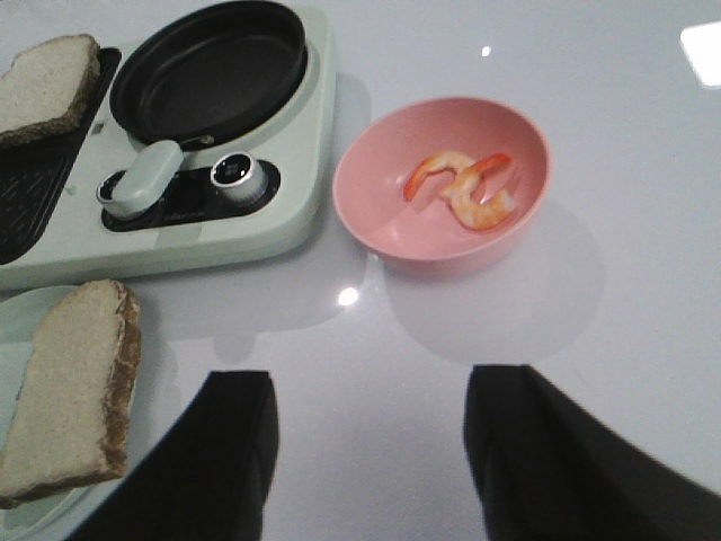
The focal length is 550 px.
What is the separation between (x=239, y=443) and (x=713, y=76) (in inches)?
17.60

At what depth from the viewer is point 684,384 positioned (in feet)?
0.959

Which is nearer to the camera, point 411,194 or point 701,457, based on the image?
point 701,457

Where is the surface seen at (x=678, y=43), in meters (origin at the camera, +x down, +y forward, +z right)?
(-0.164, 0.428, 0.246)

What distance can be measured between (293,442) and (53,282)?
223mm

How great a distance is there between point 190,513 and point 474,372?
2.45 inches

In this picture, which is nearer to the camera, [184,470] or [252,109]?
[184,470]

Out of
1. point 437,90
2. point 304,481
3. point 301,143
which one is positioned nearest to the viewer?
point 304,481

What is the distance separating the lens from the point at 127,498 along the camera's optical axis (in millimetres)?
74

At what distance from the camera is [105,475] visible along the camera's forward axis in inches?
11.92

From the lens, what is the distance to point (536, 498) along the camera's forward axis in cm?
7.9

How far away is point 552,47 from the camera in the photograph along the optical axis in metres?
0.461

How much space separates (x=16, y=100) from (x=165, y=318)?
0.859 feet

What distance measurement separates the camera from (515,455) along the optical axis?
0.287ft

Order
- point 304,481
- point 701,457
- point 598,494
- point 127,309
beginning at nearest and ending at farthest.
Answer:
point 598,494 → point 701,457 → point 304,481 → point 127,309

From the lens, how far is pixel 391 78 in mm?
491

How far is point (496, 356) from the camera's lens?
12.86 inches

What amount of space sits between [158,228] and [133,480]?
1.042ft

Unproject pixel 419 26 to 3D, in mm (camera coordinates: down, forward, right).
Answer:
(-217, 525, 58)

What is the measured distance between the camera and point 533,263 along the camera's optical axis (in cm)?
35.5

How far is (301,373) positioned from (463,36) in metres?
0.335

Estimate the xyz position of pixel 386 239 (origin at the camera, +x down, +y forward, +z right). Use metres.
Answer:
(-0.012, 0.375, 0.020)

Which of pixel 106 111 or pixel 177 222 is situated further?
pixel 106 111
